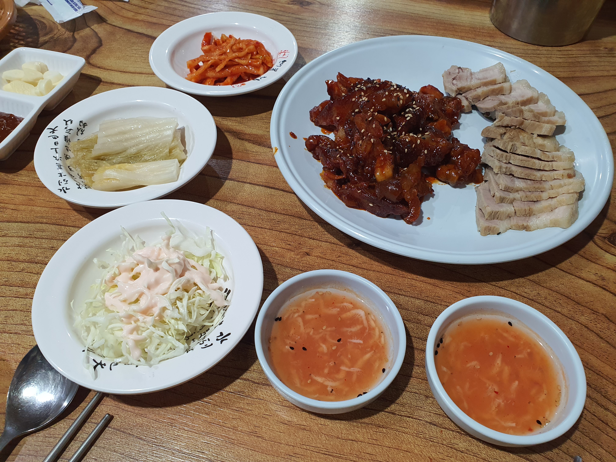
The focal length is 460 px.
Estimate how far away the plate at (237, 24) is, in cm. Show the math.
Edge pixels: (149, 53), (297, 53)
Actual size ≈ 15.1 cm
Size in pixels = 297 - 149 = 148 px
Depth = focal length · actual size / size in pixels = 460 · 15.1 / 148 = 46.9 cm
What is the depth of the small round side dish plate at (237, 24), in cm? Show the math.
Edge pixels: (149, 54), (297, 54)
Actual size ≈ 15.1 cm
Size in pixels = 297 - 149 = 148 px
Depth = focal length · actual size / size in pixels = 460 · 15.1 / 148 = 46.9 cm
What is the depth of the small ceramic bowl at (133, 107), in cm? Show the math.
Edge pixels: (35, 169), (216, 125)
Actual size ≈ 15.7 cm
Size in pixels = √((216 - 35)² + (169 - 125)²) = 186 px
Depth = focal length · actual size / size in pixels = 460 · 15.7 / 186 = 38.8 cm
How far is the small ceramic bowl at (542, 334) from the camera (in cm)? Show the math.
Edge pixels: (426, 371), (584, 371)
Actual size ≈ 9.6 cm
Size in pixels = 584 - 426 = 158 px
Depth = focal length · actual size / size in pixels = 460 · 9.6 / 158 = 27.9 cm
